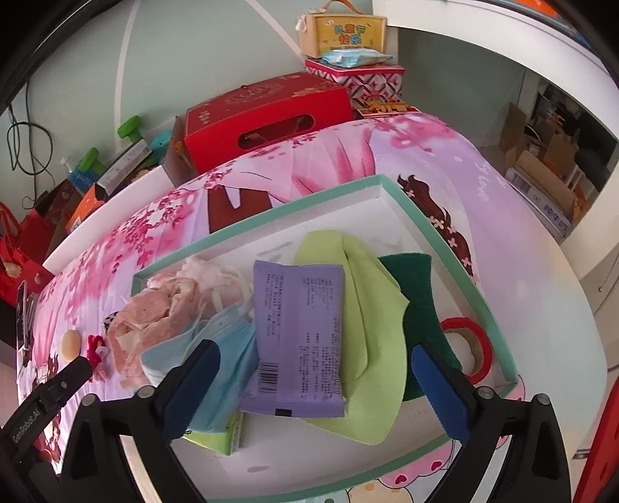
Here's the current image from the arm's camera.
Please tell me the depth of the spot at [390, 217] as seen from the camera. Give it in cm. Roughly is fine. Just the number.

23

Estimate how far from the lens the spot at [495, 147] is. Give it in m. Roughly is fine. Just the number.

1.00

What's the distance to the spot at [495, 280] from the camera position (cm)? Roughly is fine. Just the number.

18

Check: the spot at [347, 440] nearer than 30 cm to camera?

yes

